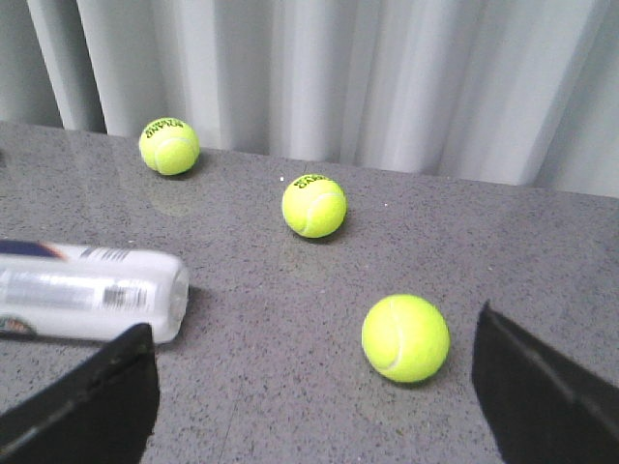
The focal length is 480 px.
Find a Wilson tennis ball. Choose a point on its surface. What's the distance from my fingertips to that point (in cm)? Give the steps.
Where the fingertips would meet: pixel (318, 351), depth: about 11.7 cm
Wilson tennis ball: pixel (404, 333), depth: about 35.2 cm
Ahead = object depth - fingertip depth = 35.2 - 11.7 = 23.5 cm
Right of the fingertips: about 7.0 cm
Down from the fingertips: about 5.1 cm
Total distance = sqrt(ahead^2 + right^2 + down^2) = sqrt(23.5^2 + 7.0^2 + 5.1^2) = 25.0 cm
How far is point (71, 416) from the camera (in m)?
0.077
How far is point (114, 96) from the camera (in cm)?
62.9
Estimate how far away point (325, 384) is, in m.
0.381
